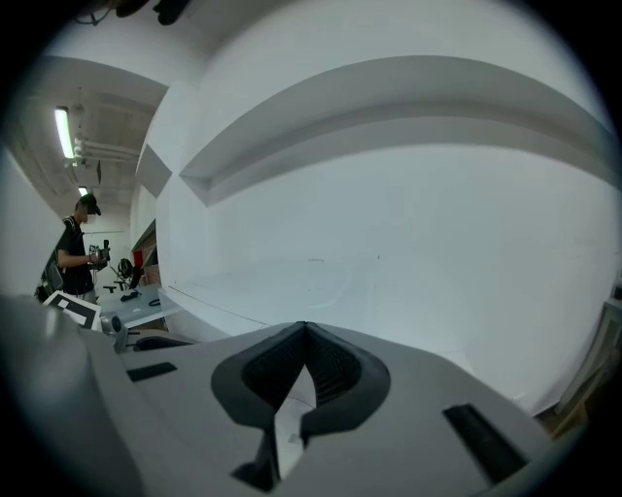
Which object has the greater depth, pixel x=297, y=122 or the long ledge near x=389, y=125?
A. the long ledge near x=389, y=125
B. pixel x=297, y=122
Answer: B
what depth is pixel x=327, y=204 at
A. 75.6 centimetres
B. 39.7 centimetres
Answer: B
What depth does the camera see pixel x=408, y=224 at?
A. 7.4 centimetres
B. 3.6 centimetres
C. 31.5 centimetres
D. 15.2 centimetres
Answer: C
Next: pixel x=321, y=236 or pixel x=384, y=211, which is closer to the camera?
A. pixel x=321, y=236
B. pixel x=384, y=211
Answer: B
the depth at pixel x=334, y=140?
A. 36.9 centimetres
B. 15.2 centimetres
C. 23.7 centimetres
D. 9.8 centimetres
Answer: A
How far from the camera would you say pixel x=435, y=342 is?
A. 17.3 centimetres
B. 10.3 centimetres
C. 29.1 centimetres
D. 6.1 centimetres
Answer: C
